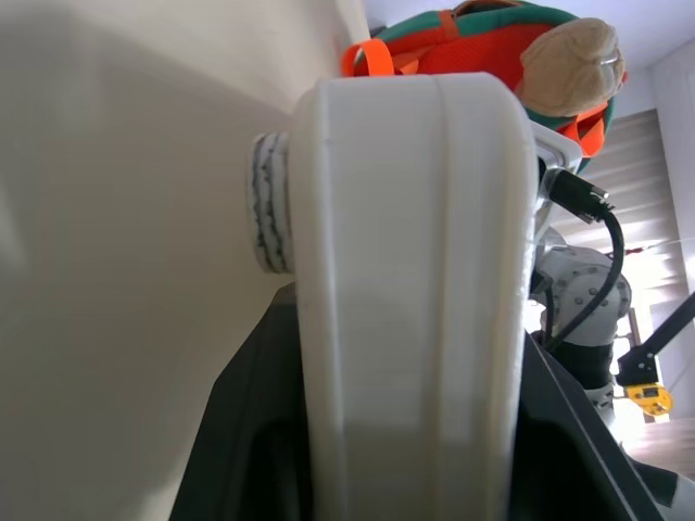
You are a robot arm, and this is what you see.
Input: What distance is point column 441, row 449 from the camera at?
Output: I'd estimate 5.8 cm.
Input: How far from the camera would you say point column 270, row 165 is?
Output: Estimated at 6.5 cm.
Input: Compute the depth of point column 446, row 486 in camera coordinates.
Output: 5.9 cm, roughly.
